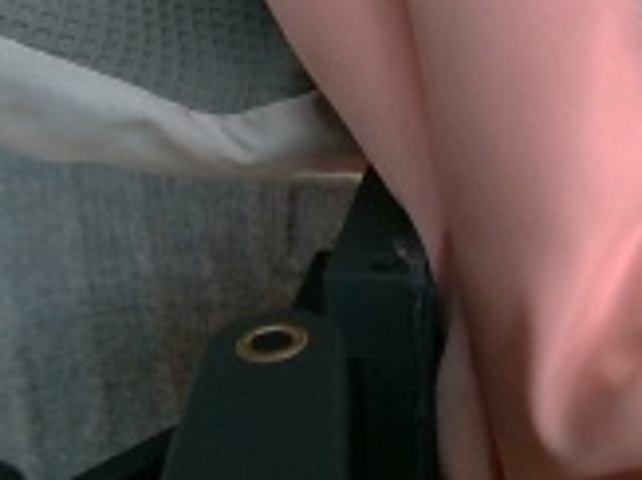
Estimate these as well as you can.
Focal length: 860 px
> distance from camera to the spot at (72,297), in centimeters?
about 21.5 cm
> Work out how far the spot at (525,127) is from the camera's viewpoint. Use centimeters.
about 6.5 cm
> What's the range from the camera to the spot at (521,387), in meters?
about 0.071 m
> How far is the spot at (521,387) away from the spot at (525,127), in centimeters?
about 2.2 cm
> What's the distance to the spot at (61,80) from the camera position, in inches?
about 3.6 in
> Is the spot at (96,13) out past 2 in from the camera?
yes
